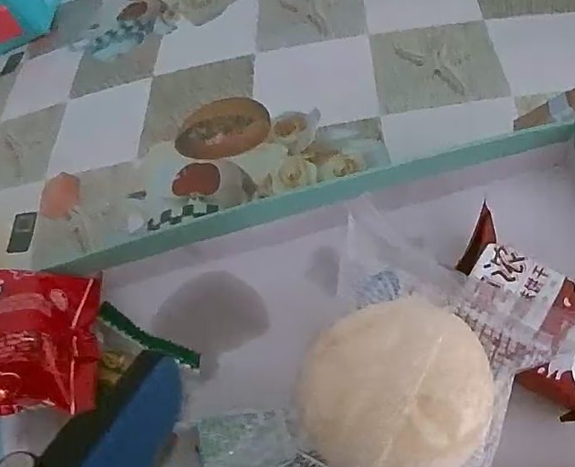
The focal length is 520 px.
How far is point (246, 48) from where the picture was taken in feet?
0.963

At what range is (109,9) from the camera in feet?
1.169

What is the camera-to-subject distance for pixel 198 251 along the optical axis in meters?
0.227

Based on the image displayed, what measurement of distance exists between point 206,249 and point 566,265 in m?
0.151

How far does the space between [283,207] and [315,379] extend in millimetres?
86

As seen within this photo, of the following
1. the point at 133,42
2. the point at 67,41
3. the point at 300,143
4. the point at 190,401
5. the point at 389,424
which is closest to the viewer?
the point at 389,424

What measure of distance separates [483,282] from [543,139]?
0.070 m

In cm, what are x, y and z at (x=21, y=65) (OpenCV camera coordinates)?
(-21.4, -12.4, 35.9)

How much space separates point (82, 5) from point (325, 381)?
365 mm

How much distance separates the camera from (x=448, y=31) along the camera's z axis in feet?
0.859

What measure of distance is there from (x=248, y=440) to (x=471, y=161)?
137 mm

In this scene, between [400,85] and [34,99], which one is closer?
[400,85]

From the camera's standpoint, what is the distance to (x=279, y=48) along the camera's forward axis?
0.942ft

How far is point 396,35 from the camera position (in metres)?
0.270

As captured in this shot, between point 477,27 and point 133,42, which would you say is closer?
point 477,27

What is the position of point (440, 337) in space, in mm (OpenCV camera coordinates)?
(41, 29, 137)

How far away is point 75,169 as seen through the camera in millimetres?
288

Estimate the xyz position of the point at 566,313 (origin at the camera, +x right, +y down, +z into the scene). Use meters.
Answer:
(0.094, 0.029, 0.160)

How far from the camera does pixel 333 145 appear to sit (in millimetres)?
248

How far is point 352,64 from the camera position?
268mm

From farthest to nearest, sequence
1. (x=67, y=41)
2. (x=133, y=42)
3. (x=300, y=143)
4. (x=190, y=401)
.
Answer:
(x=67, y=41)
(x=133, y=42)
(x=300, y=143)
(x=190, y=401)

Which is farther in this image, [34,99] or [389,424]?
[34,99]

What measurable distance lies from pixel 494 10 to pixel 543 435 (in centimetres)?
22.6
